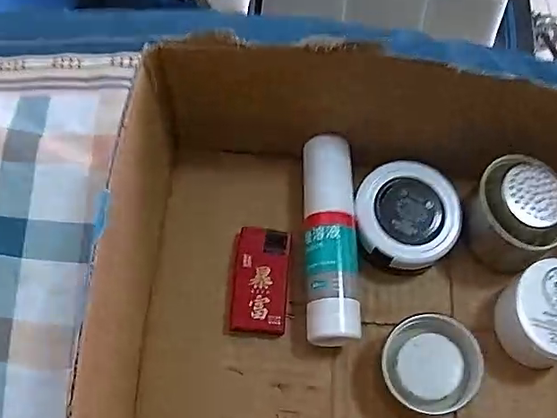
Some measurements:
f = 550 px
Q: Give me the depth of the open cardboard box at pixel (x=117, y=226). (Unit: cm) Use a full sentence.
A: The estimated depth of the open cardboard box at pixel (x=117, y=226) from the camera is 27 centimeters.
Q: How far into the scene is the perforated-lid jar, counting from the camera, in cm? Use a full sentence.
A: The range from the camera to the perforated-lid jar is 32 centimeters.
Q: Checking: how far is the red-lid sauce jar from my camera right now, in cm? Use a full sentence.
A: I can't tell, because I don't see any red-lid sauce jar.
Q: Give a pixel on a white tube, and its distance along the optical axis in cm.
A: (x=329, y=243), 33 centimeters
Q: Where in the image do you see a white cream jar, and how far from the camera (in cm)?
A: (x=552, y=311), 32 centimeters
